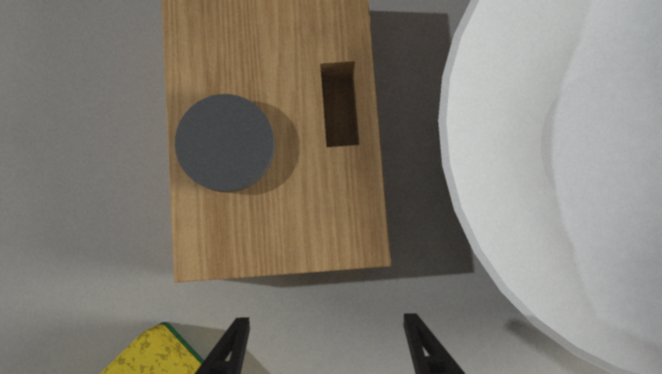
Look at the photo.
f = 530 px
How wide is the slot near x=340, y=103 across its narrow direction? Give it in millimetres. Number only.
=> 14
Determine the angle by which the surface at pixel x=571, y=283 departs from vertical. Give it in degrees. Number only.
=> 52
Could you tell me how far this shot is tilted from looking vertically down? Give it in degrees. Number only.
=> 6
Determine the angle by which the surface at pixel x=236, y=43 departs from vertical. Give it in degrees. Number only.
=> 90
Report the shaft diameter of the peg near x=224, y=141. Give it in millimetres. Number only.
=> 38
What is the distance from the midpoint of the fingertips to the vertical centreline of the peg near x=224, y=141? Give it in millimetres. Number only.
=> 73
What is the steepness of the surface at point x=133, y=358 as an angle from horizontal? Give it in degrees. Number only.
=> 0
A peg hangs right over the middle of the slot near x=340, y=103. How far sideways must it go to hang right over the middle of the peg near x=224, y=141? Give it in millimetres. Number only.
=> 49
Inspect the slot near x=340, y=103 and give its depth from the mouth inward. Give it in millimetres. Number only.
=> 26
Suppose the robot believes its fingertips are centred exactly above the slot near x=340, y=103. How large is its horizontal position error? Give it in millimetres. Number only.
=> 80
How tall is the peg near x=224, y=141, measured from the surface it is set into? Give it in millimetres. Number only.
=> 8
